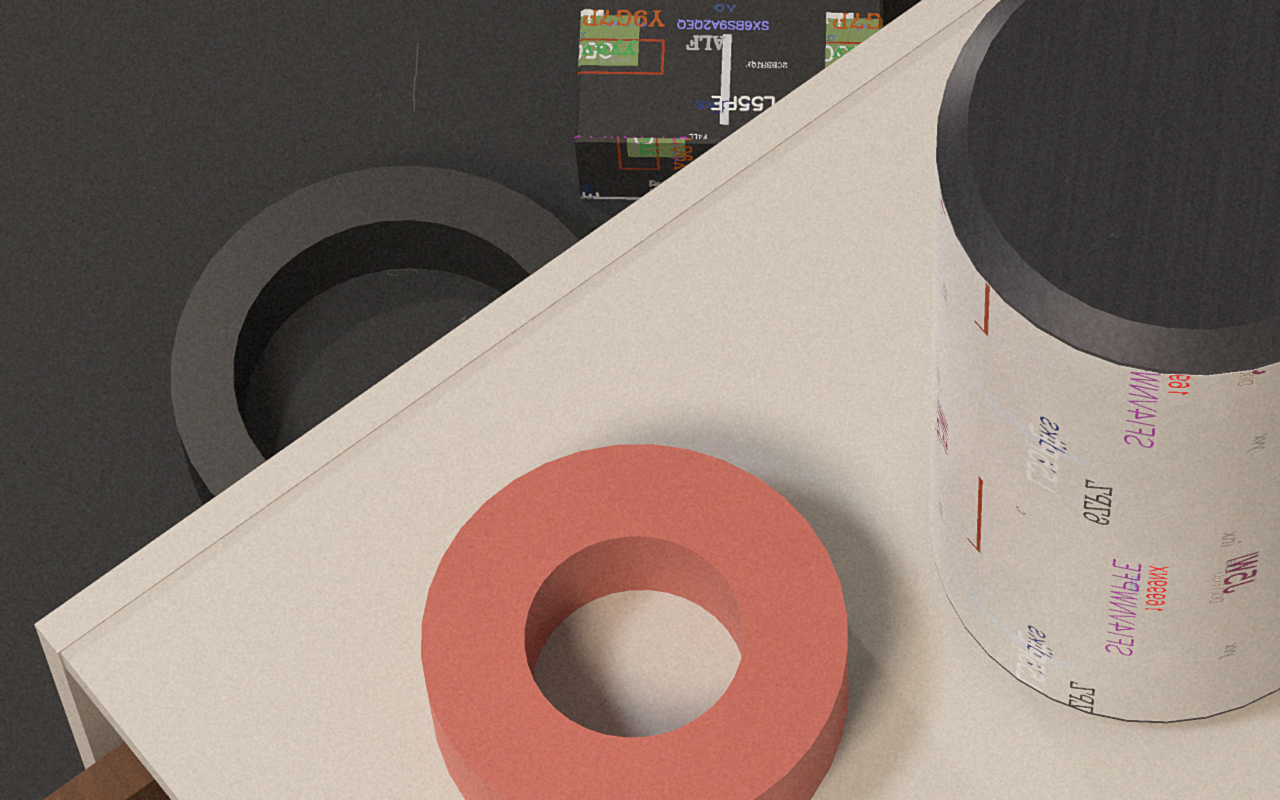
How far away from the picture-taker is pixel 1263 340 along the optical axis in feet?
2.21

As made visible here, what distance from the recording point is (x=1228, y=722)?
78.1 cm

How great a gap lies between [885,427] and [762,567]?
4.1 cm

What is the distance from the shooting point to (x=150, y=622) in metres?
0.80

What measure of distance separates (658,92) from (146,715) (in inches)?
18.76

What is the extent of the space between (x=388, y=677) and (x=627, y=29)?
48.1 centimetres

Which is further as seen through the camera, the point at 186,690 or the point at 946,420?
the point at 186,690

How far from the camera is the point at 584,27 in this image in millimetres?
1252

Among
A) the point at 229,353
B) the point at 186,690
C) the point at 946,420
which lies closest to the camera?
the point at 946,420

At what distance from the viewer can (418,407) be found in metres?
0.81

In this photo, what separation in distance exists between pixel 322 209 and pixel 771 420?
0.45 metres

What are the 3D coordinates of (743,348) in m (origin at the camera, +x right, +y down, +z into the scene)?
(0.016, -0.008, 0.812)

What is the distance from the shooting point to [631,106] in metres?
1.24

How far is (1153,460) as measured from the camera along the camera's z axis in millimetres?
698

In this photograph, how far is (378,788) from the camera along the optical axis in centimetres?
78.2

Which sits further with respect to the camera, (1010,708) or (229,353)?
(229,353)

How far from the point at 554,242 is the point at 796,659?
18.62 inches

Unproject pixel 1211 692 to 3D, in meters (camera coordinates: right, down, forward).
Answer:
(0.083, 0.042, 0.768)

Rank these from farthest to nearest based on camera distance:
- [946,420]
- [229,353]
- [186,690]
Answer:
[229,353] → [186,690] → [946,420]

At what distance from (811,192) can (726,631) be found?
76mm

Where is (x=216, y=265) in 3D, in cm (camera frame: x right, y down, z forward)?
(-9.9, -3.1, 123.3)

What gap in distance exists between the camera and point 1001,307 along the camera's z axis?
0.68 m
